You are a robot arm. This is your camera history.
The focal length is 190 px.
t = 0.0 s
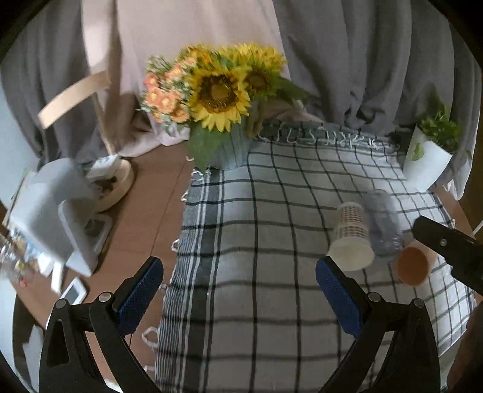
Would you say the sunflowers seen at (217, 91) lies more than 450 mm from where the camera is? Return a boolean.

false

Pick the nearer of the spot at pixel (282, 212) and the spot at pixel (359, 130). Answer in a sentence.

From the camera's viewpoint, the closer of the spot at pixel (282, 212) and the spot at pixel (359, 130) is the spot at pixel (282, 212).

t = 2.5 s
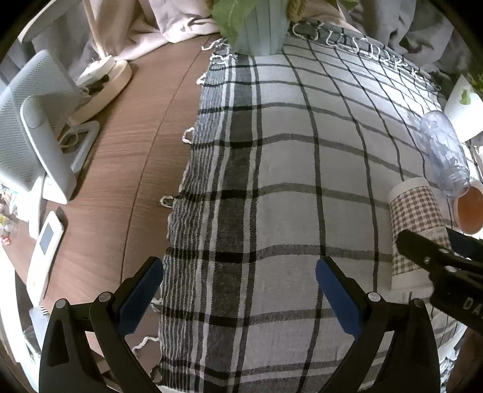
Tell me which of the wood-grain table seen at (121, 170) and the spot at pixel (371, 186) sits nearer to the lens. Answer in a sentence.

For the wood-grain table seen at (121, 170) versus the spot at pixel (371, 186), closer to the camera is the spot at pixel (371, 186).

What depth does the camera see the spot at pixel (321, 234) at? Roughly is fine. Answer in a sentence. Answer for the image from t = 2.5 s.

The z-distance from the camera to the spot at pixel (321, 234) is 144 mm.

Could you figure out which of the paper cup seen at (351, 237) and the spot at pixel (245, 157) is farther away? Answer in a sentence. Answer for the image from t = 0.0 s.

Between the spot at pixel (245, 157) and the paper cup seen at (351, 237), the one that lies farther from the camera is the spot at pixel (245, 157).

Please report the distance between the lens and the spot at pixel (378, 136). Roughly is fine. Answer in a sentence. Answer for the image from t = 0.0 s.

Relative to the camera, the spot at pixel (378, 136) sits at a depth of 428 mm.

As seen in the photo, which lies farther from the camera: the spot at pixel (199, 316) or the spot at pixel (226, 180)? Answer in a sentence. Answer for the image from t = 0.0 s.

Ranking the spot at pixel (199, 316) and the spot at pixel (226, 180) by depth, the farther comes out as the spot at pixel (226, 180).

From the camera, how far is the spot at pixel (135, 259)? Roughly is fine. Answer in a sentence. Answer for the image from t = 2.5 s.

The spot at pixel (135, 259) has a depth from the camera of 152 mm.

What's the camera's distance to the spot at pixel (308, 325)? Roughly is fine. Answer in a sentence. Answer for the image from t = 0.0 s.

Seen from the camera, the spot at pixel (308, 325) lies at a depth of 199 mm.

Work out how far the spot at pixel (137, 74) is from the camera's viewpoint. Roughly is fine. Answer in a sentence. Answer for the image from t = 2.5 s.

From the lens, the spot at pixel (137, 74) is about 262 mm away.

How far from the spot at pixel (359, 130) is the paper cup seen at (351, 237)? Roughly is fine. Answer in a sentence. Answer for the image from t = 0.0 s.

Between the paper cup seen at (351, 237) and the spot at pixel (359, 130), the distance is 409 mm.

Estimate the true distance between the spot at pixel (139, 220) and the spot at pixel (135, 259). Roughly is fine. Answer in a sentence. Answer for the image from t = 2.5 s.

The direct distance between the spot at pixel (139, 220) and the spot at pixel (135, 259) works out to 38 mm.

